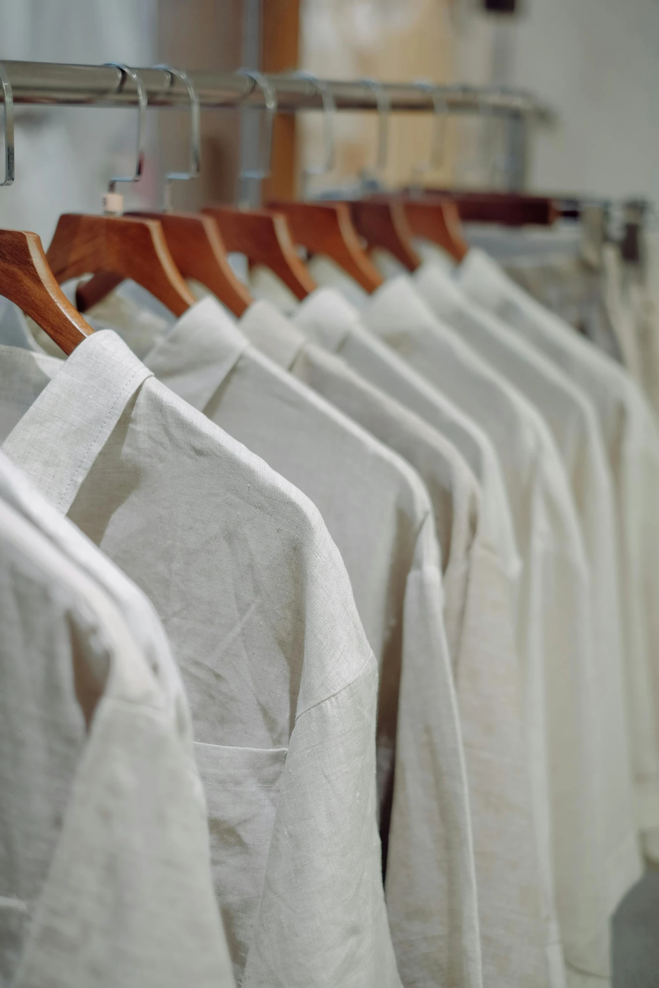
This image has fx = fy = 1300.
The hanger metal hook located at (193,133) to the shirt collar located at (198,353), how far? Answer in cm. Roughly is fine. About 25 cm.
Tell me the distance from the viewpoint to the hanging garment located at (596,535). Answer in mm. About 1241 mm.
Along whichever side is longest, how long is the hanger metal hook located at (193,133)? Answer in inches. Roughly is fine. About 5 in.
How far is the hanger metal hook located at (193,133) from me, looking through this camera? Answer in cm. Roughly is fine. About 118 cm.
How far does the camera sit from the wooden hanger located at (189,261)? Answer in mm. About 1140 mm.
